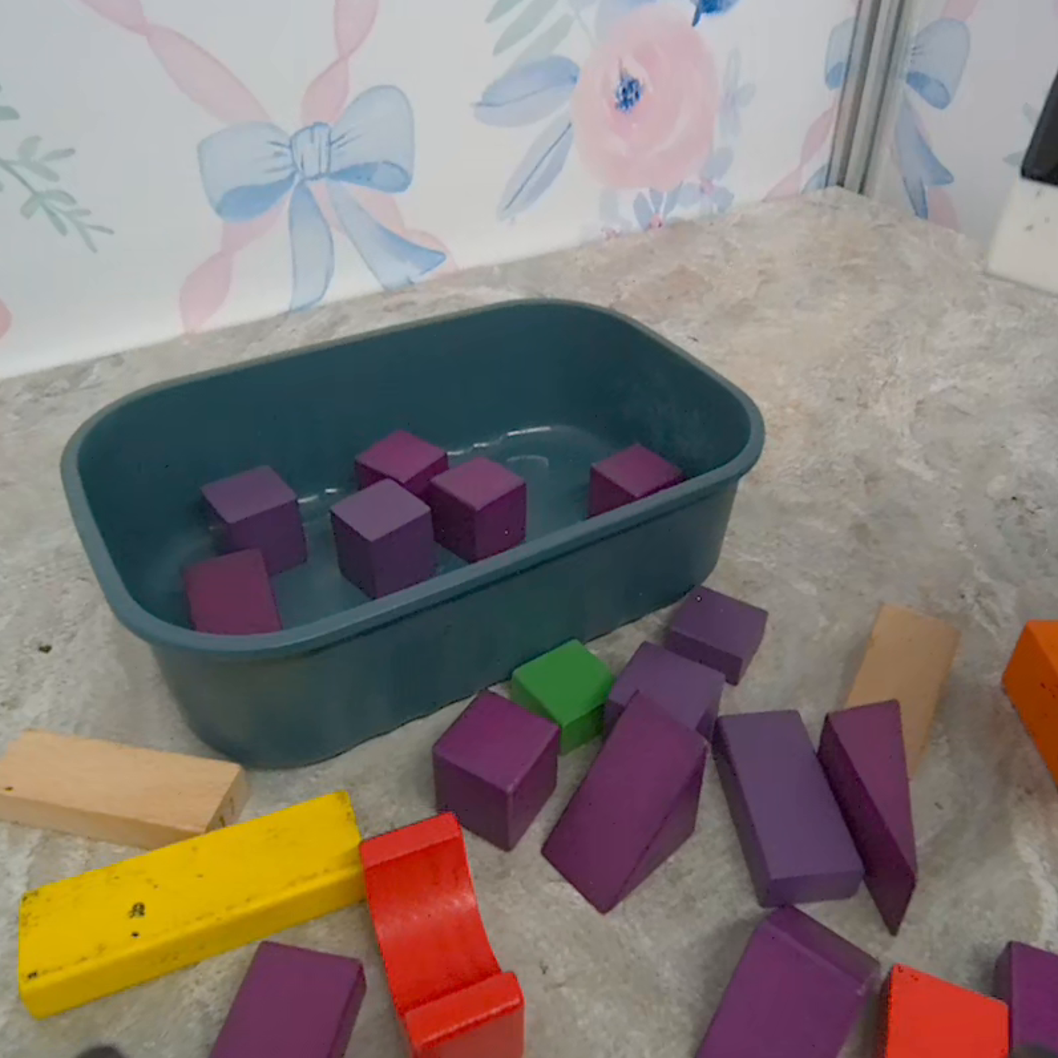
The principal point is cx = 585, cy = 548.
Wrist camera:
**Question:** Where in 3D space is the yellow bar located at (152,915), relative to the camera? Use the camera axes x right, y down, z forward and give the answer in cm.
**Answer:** (-11.3, 8.7, 24.1)

